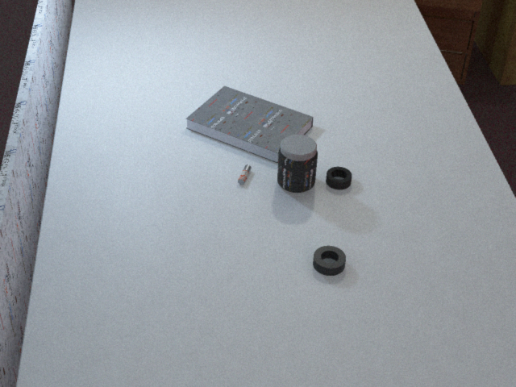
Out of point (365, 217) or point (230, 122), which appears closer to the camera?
point (365, 217)

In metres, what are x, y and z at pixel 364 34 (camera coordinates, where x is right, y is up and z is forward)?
(0.274, 0.411, 2.162)

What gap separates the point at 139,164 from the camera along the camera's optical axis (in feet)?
5.63

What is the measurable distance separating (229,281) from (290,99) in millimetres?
595

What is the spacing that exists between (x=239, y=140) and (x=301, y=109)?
20.6 cm

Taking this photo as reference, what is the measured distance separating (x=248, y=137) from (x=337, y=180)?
218 millimetres

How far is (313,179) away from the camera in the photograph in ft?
5.42

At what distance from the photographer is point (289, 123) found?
1.80 m

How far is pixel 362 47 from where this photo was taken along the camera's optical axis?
6.914ft

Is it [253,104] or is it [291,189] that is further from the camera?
[253,104]

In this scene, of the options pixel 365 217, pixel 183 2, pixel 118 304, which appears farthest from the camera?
pixel 183 2

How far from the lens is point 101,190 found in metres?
1.65

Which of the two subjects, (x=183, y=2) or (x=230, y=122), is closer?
(x=230, y=122)

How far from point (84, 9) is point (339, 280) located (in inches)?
45.39

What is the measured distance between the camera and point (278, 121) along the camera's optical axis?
5.915 feet

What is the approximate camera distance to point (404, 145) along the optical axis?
5.884ft

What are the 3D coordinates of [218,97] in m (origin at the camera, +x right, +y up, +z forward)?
(-0.089, 0.215, 1.868)

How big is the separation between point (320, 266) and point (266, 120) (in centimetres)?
44.2

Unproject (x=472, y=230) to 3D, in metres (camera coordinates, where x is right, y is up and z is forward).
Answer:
(0.406, -0.071, 1.589)

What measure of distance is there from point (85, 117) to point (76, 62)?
236 mm

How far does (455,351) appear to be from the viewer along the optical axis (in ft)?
4.47

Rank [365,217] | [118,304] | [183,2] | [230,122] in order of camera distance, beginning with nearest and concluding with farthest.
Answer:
[118,304]
[365,217]
[230,122]
[183,2]

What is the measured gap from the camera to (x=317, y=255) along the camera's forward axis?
1.50m
